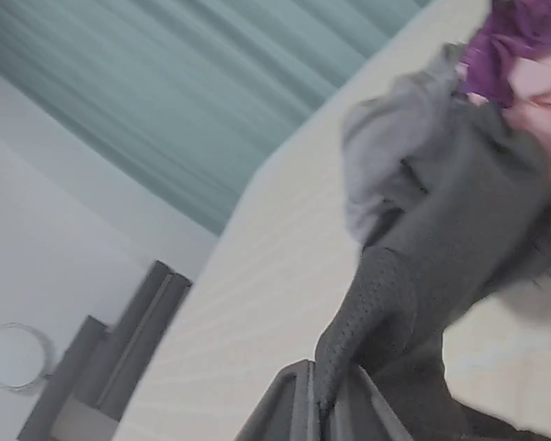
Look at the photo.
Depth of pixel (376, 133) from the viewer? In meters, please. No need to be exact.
0.5 metres
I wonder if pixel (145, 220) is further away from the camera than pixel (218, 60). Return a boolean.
true
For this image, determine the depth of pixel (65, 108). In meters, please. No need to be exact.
2.6 metres
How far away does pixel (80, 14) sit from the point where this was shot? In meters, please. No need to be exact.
1.8 metres
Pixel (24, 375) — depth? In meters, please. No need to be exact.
2.3 metres
